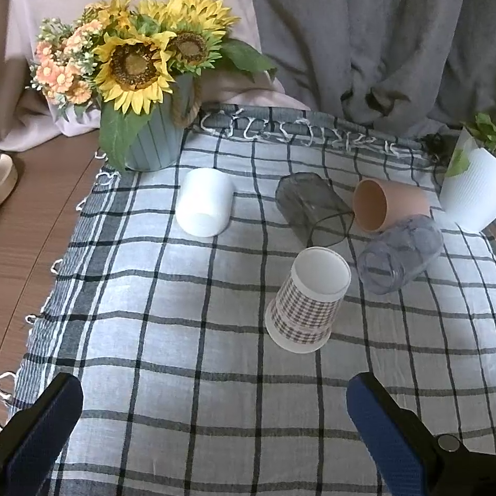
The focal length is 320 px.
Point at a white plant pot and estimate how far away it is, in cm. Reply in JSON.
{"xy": [473, 196], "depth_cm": 38.1}
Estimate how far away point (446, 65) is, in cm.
37.3
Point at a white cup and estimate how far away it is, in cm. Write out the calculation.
Pixel: (205, 200)
Edges: (197, 236), (211, 168)
Apparent size = sqrt((211 - 197)^2 + (236 - 168)^2) = 69 px
Real size ≈ 8.3 cm
Depth = focal length * real size / apparent size = 320 * 8.3 / 69 = 38.5 cm
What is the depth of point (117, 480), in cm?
24.0
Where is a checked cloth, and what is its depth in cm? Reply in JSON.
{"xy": [207, 433], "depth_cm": 26.9}
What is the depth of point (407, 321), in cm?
33.4
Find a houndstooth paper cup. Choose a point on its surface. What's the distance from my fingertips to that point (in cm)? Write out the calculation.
Where the fingertips would meet: pixel (213, 367), depth ≈ 13.1 cm
Houndstooth paper cup: pixel (301, 314), depth ≈ 27.4 cm
Forward = object depth - fingertip depth = 27.4 - 13.1 = 14.3 cm
Right of the fingertips ≈ 7.6 cm
Down from the fingertips ≈ -0.7 cm
Distance = sqrt(forward^2 + right^2 + down^2) = sqrt(14.3^2 + 7.6^2 + (-0.7)^2) = 16.2 cm
